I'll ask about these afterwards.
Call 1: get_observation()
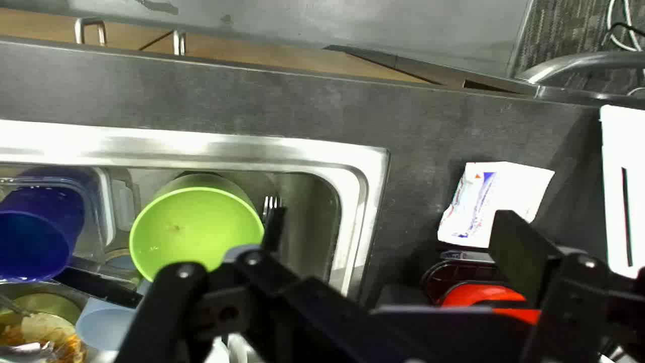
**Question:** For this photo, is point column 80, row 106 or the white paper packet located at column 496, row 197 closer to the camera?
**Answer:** Point column 80, row 106.

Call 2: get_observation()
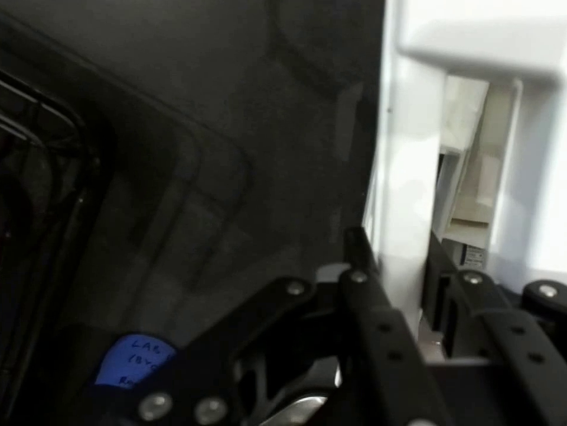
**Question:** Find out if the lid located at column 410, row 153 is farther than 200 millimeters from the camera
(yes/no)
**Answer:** No.

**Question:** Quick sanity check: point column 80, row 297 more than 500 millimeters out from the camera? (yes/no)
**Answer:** No.

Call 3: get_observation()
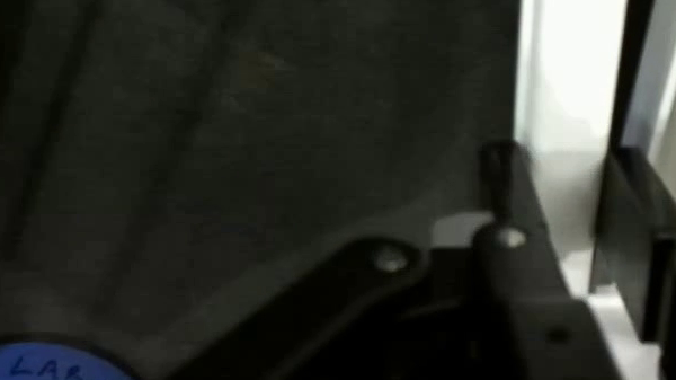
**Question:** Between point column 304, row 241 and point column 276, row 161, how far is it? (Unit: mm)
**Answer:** 28 millimeters.

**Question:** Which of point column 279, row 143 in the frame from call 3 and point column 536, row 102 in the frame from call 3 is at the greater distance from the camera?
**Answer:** Point column 279, row 143 in the frame from call 3.

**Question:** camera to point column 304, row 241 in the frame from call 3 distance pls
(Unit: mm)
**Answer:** 240 millimeters.

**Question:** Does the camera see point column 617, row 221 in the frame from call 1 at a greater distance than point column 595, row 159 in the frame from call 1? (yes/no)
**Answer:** No.

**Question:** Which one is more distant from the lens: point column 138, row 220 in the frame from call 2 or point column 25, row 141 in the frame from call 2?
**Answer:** Point column 138, row 220 in the frame from call 2.

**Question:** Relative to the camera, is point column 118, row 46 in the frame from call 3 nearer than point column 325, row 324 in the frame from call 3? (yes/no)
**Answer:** No.

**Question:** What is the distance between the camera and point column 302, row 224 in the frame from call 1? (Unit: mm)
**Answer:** 461 millimeters.

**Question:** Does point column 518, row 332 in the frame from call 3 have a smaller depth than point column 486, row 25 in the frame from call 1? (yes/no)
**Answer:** Yes.

